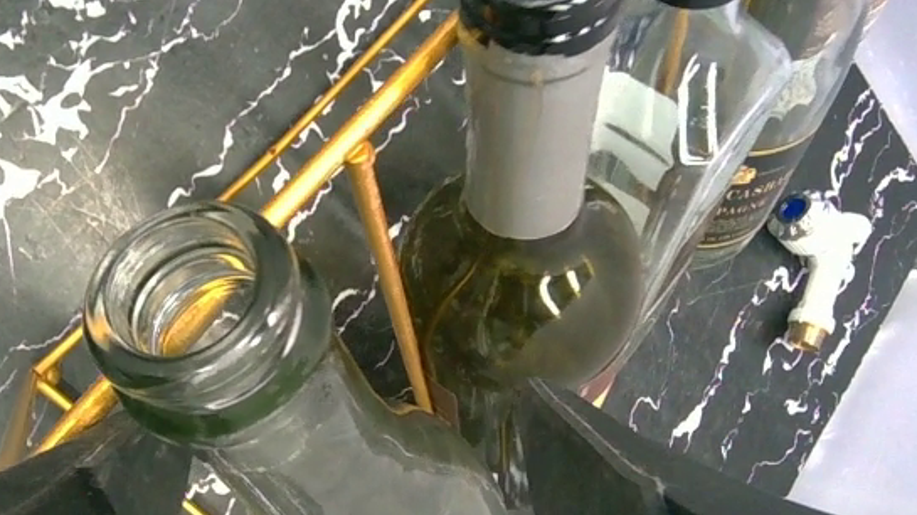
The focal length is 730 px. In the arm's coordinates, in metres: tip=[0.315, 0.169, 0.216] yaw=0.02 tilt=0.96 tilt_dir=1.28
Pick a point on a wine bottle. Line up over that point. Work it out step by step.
Wine bottle: at (520, 273)
Spot straight below the gripper: (179, 349)
Error right in the picture ≈ 0.054 m
Error up in the picture ≈ 0.026 m
Picture right, in the arm's axes = (cos(yaw), sin(yaw)) = (cos(0.02), sin(0.02)) = (1.000, 0.020)
Picture up, in the arm's axes = (-sin(yaw), cos(yaw)) = (-0.020, 1.000)
Move = error right · picture right + error up · picture up = 0.054 · (1.000, 0.020) + 0.026 · (-0.020, 1.000) = (0.053, 0.027) m
New position = tip + move = (0.315, 0.169) + (0.053, 0.027) = (0.368, 0.196) m
Length of the move = √(0.053² + 0.027²) = 0.059 m
Already lined up (within 0.02 m)? 0.059 ≥ 0.02, so no
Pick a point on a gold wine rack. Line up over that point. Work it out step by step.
Gold wine rack: at (347, 153)
Spot straight below the gripper: (179, 349)
Error right in the picture ≈ -0.008 m, after correcting for the viewing angle (in raw pixels, the point is right of the landing spot)
Error up in the picture ≈ 0.045 m
Picture right, in the arm's axes = (cos(yaw), sin(yaw)) = (cos(0.02), sin(0.02)) = (1.000, 0.020)
Picture up, in the arm's axes = (-sin(yaw), cos(yaw)) = (-0.020, 1.000)
Move = error right · picture right + error up · picture up = -0.008 · (1.000, 0.020) + 0.045 · (-0.020, 1.000) = (-0.009, 0.045) m
New position = tip + move = (0.315, 0.169) + (-0.009, 0.045) = (0.306, 0.214) m
Length of the move = √((-0.009)² + 0.045²) = 0.046 m
Already lined up (within 0.02 m)? 0.046 ≥ 0.02, so no
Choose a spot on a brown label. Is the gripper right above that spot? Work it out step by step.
Brown label: at (749, 201)
Spot straight below the gripper: (179, 349)
Error right in the picture ≈ 0.244 m
Error up in the picture ≈ 0.068 m
Picture right, in the arm's axes = (cos(yaw), sin(yaw)) = (cos(0.02), sin(0.02)) = (1.000, 0.020)
Picture up, in the arm's axes = (-sin(yaw), cos(yaw)) = (-0.020, 1.000)
Move = error right · picture right + error up · picture up = 0.244 · (1.000, 0.020) + 0.068 · (-0.020, 1.000) = (0.243, 0.073) m
New position = tip + move = (0.315, 0.169) + (0.243, 0.073) = (0.558, 0.242) m
Length of the move = √(0.243² + 0.073²) = 0.254 m
Lined up (within 0.02 m)? 0.254 ≥ 0.02, so no
